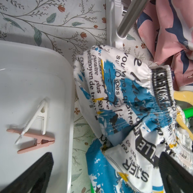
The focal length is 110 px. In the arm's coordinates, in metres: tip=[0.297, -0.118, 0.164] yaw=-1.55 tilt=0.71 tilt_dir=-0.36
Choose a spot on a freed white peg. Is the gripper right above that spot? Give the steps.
Freed white peg: at (44, 118)
Where the gripper would land: (84, 134)
Gap right in the picture ≈ -0.075 m
Gap up in the picture ≈ 0.031 m
Picture right, in the arm's axes = (cos(yaw), sin(yaw)) = (cos(-1.55), sin(-1.55)) = (0.021, -1.000)
Picture up, in the arm's axes = (-sin(yaw), cos(yaw)) = (1.000, 0.021)
Move = gap right · picture right + gap up · picture up = -0.075 · (0.021, -1.000) + 0.031 · (1.000, 0.021) = (0.029, 0.076) m
Goal = tip + move = (0.297, -0.118) + (0.029, 0.076) = (0.326, -0.042) m
Length of the move = √(0.029² + 0.076²) = 0.081 m
Lined up (within 0.02 m)? 0.081 ≥ 0.02, so no
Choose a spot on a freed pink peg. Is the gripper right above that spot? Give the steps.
Freed pink peg: at (41, 137)
Where the gripper would land: (84, 134)
Gap right in the picture ≈ -0.078 m
Gap up in the picture ≈ 0.000 m
Picture right, in the arm's axes = (cos(yaw), sin(yaw)) = (cos(-1.55), sin(-1.55)) = (0.021, -1.000)
Picture up, in the arm's axes = (-sin(yaw), cos(yaw)) = (1.000, 0.021)
Move = gap right · picture right + gap up · picture up = -0.078 · (0.021, -1.000) + 0.000 · (1.000, 0.021) = (-0.002, 0.078) m
Goal = tip + move = (0.297, -0.118) + (-0.002, 0.078) = (0.295, -0.040) m
Length of the move = √((-0.002)² + 0.078²) = 0.078 m
Lined up (within 0.02 m)? 0.078 ≥ 0.02, so no
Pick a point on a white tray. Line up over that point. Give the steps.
White tray: at (1, 67)
Where the gripper would land: (84, 134)
Gap right in the picture ≈ -0.153 m
Gap up in the picture ≈ 0.116 m
Picture right, in the arm's axes = (cos(yaw), sin(yaw)) = (cos(-1.55), sin(-1.55)) = (0.021, -1.000)
Picture up, in the arm's axes = (-sin(yaw), cos(yaw)) = (1.000, 0.021)
Move = gap right · picture right + gap up · picture up = -0.153 · (0.021, -1.000) + 0.116 · (1.000, 0.021) = (0.113, 0.155) m
Goal = tip + move = (0.297, -0.118) + (0.113, 0.155) = (0.410, 0.037) m
Length of the move = √(0.113² + 0.155²) = 0.192 m
Lined up already (within 0.02 m)? 0.192 ≥ 0.02, so no
